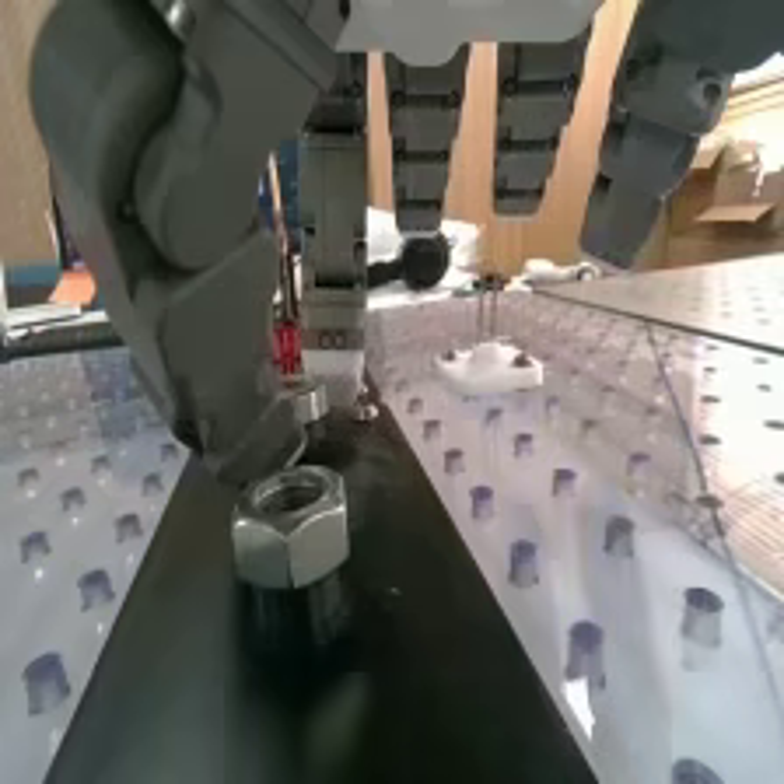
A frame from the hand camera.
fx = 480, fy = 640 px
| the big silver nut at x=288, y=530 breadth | 0.7 in |
